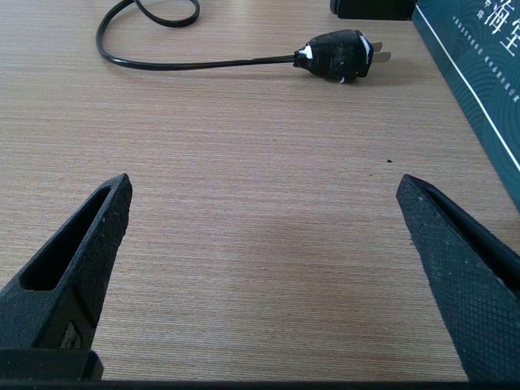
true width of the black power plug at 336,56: 1.2 inches
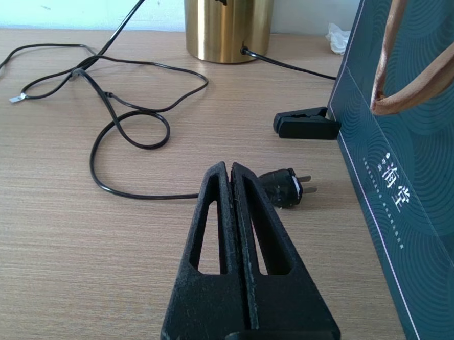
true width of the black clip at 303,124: 1.2 inches
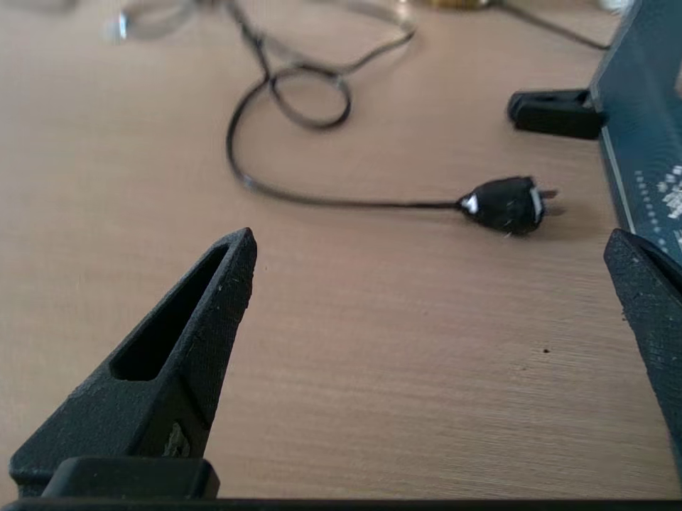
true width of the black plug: 1.5 inches
